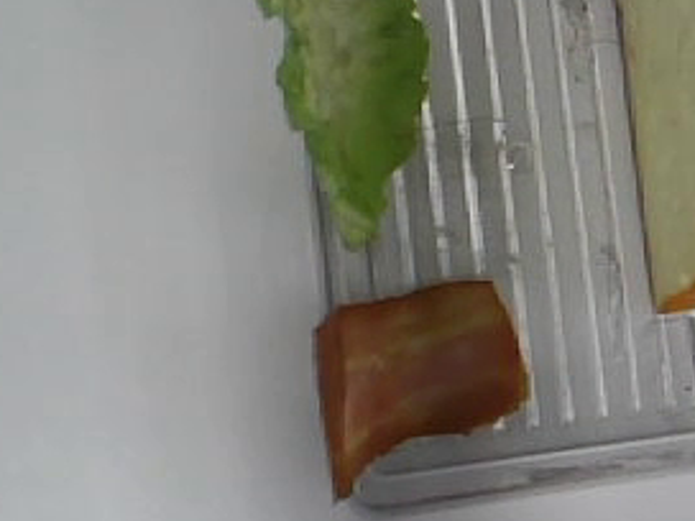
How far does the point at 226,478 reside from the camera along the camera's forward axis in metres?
0.377

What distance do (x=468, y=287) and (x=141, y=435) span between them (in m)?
0.106

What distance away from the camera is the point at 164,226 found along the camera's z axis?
386mm

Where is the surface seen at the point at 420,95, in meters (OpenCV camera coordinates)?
(0.023, -0.051, 0.394)

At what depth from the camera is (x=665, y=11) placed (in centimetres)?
36.5

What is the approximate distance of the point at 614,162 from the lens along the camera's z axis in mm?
395

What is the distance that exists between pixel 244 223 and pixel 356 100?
5.1cm

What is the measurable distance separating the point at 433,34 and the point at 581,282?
0.090m

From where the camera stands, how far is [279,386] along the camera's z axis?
0.382 metres

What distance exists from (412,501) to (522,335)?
61mm

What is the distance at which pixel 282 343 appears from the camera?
0.383 m

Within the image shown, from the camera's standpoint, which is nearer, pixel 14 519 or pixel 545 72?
pixel 14 519

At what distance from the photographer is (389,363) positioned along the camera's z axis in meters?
0.374

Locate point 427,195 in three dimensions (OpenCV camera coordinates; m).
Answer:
(0.025, -0.020, 0.391)

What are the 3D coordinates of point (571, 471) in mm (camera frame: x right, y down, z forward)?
(69, 65, 382)

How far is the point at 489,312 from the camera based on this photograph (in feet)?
1.257

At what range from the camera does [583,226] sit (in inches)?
15.44

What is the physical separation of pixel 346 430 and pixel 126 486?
0.244 feet

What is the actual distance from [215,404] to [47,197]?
0.077 metres

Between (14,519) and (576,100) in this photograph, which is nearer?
(14,519)
